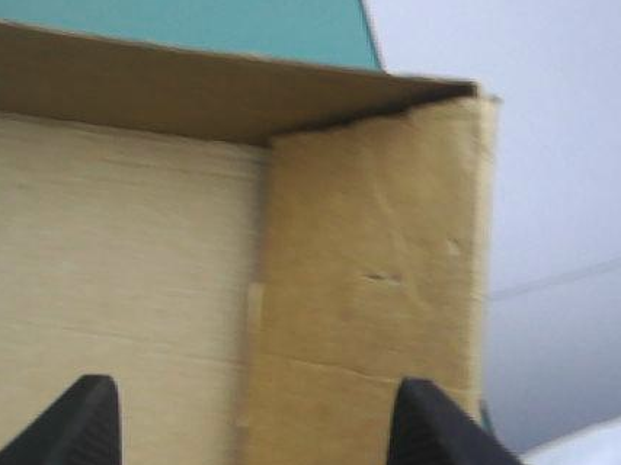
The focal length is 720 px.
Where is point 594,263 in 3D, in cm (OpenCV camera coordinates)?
(13.2, 1.5, 35.3)

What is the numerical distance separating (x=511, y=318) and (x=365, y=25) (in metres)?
0.158

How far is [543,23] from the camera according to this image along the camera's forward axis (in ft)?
1.211

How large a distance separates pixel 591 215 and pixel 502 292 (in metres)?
0.057

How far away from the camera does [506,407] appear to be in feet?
1.106

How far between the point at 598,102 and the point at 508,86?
44mm

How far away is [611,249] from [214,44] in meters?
0.213

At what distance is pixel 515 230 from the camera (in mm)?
352

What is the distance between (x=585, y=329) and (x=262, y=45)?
203 millimetres

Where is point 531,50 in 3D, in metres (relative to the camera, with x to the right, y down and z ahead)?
(0.107, -0.089, 0.366)

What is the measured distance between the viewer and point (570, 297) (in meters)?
0.349

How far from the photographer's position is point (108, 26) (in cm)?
34.5

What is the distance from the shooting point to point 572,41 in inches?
14.54

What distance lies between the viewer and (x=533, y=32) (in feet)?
1.207

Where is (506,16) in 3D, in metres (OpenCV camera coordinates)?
(0.096, -0.106, 0.368)

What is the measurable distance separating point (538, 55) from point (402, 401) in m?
0.294

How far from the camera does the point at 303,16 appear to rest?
1.172 ft

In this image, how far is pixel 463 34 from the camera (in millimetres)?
364
